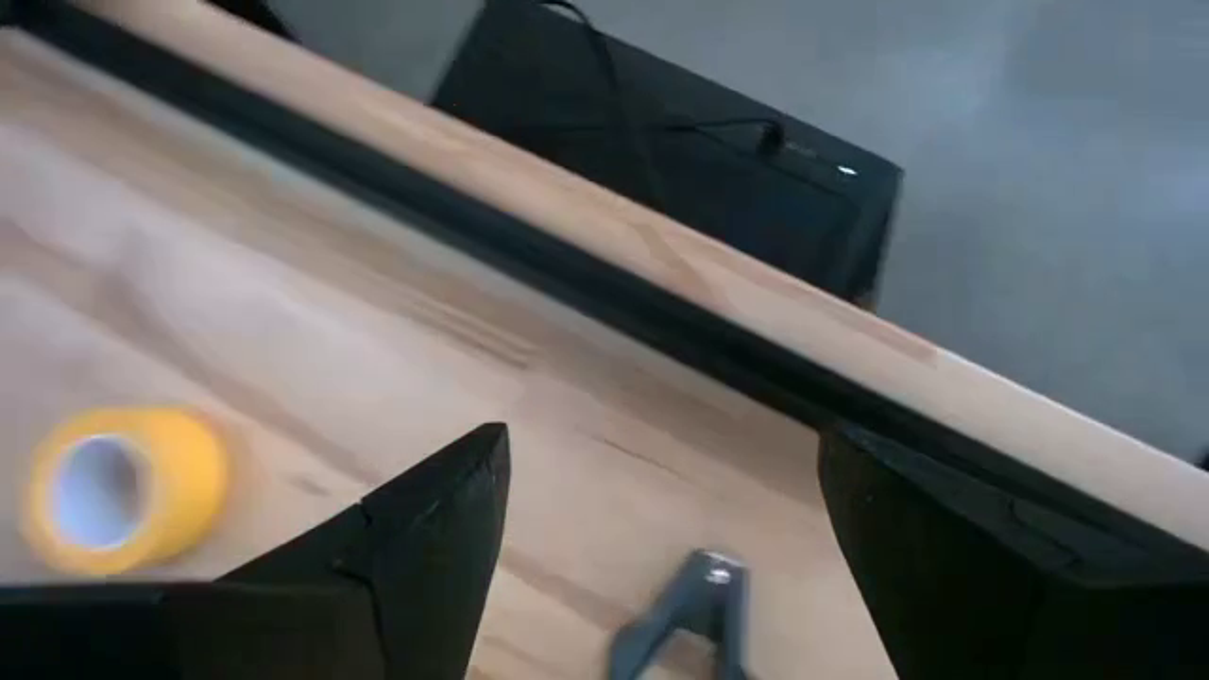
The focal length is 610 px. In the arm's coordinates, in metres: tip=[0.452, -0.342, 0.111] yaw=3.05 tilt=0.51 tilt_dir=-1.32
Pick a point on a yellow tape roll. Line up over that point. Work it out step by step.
Yellow tape roll: pixel (127, 484)
Where the gripper would land: (702, 432)
Gap right in the image ≈ -0.213 m
Gap up in the image ≈ -0.020 m
Image right, in the arm's axes = (cos(yaw), sin(yaw)) = (cos(3.05), sin(3.05)) = (-0.996, 0.091)
Image up, in the arm's axes = (-sin(yaw), cos(yaw)) = (-0.091, -0.996)
Move = gap right × image right + gap up × image up = -0.213 × (-0.996, 0.091) + (-0.020) × (-0.091, -0.996) = (0.214, 0.001) m
Target = tip + move = (0.452, -0.342) + (0.214, 0.001) = (0.666, -0.341) m
Length of the move = √(0.214² + 0.001²) = 0.214 m
Lined up already (within 0.02 m)? 0.214 ≥ 0.02, so no
